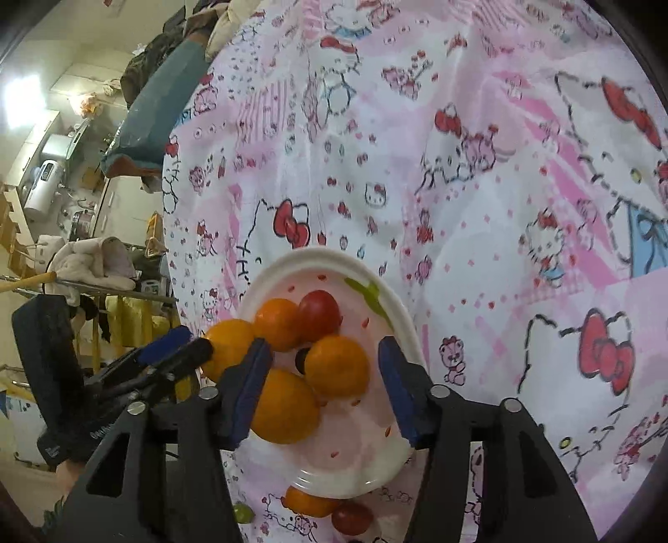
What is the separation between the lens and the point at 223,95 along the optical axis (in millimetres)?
307

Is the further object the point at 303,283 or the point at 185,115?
the point at 185,115

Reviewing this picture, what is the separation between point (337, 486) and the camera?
5.55 inches

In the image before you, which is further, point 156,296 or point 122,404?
point 156,296

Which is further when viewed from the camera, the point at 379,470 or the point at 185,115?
the point at 185,115

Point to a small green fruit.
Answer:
(243, 513)

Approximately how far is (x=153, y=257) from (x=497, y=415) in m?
2.296

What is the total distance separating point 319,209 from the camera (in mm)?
211

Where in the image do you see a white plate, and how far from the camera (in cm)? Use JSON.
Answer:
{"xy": [367, 463], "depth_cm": 14.1}

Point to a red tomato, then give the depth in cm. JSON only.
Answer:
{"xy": [319, 314], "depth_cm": 18.0}

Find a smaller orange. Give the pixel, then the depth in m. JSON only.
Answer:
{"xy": [337, 365], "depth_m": 0.155}

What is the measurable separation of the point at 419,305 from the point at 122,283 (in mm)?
1412

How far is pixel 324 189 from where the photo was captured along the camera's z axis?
0.674ft

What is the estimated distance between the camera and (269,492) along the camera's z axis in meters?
0.204

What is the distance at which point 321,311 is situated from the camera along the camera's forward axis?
18.0 centimetres

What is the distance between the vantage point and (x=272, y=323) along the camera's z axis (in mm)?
193

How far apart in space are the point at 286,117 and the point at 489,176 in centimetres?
23.3

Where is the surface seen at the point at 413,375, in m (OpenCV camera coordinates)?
(0.034, 0.037, 0.089)

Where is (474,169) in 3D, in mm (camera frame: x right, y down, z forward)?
(92, -67, 129)

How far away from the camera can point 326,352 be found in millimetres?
159

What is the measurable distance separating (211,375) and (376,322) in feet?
0.467
